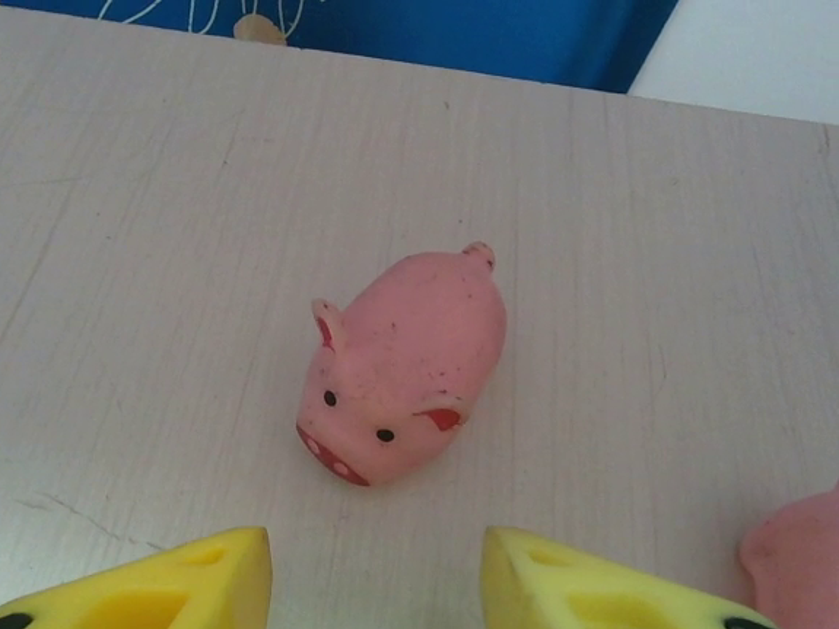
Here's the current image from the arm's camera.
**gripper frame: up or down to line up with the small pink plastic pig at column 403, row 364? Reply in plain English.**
In the gripper frame, pointing straight at the small pink plastic pig at column 403, row 364 requires the gripper to move up.

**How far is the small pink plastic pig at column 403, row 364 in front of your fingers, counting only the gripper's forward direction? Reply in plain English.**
Projected onto the approach axis, the distance from the fingertips to the small pink plastic pig at column 403, row 364 comes to 1.6 centimetres.

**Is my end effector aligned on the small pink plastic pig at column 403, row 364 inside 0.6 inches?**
No.

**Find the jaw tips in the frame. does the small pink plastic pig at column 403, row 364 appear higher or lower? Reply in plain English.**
The small pink plastic pig at column 403, row 364 is higher in the frame.

